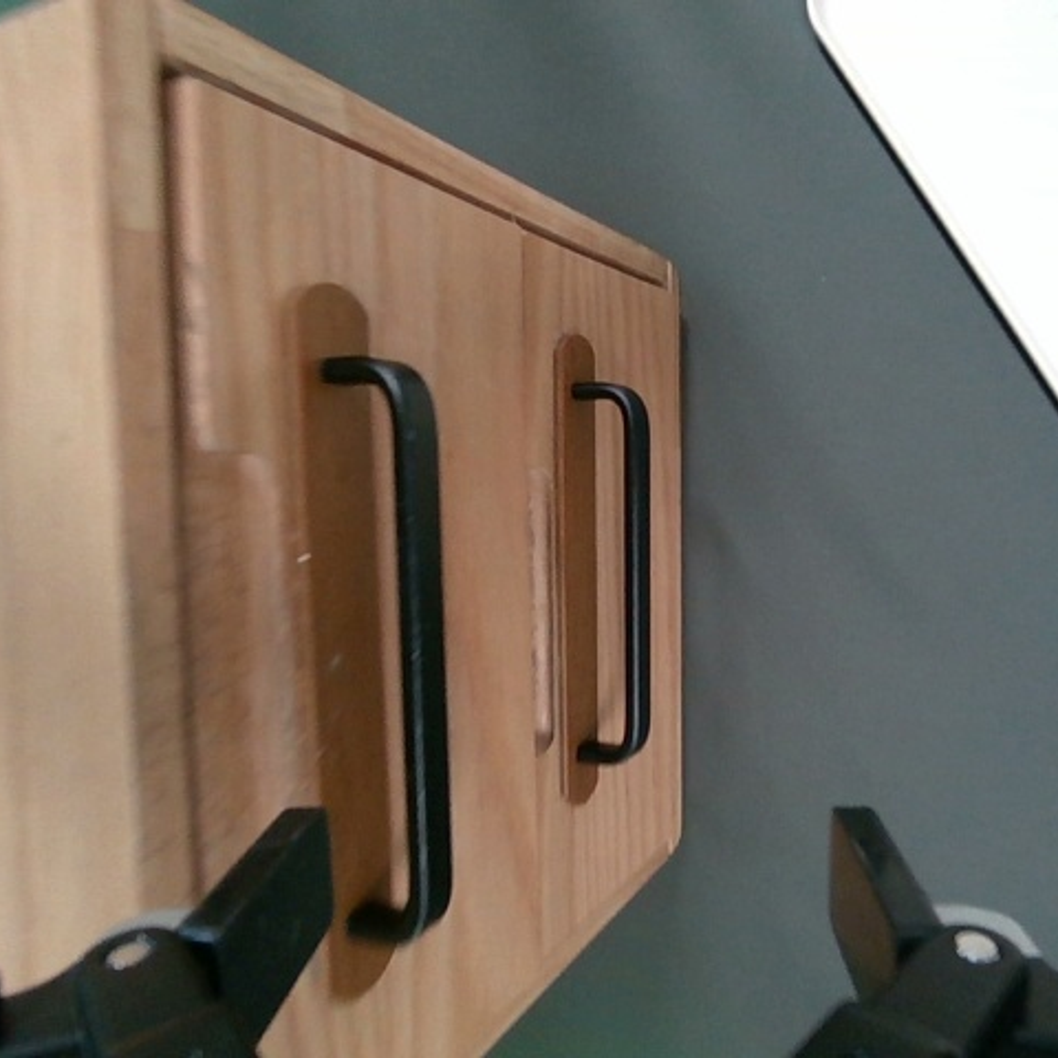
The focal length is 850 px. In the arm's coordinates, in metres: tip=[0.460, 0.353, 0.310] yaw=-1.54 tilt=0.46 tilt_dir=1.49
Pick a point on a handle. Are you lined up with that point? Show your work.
Handle: at (382, 924)
Where the gripper would land: (885, 582)
Gap right in the picture ≈ -0.093 m
Gap up in the picture ≈ -0.066 m
Picture right, in the arm's axes = (cos(yaw), sin(yaw)) = (cos(-1.54), sin(-1.54)) = (0.031, -1.000)
Picture up, in the arm's axes = (-sin(yaw), cos(yaw)) = (1.000, 0.031)
Move = gap right * picture right + gap up * picture up = -0.093 * (0.031, -1.000) + (-0.066) * (1.000, 0.031) = (-0.069, 0.091) m
New position = tip + move = (0.460, 0.353) + (-0.069, 0.091) = (0.391, 0.444) m
Distance to move = sqrt((-0.069)^2 + 0.091^2) = 0.114 m
Lined up (within 0.02 m)? 0.114 >= 0.02, so no
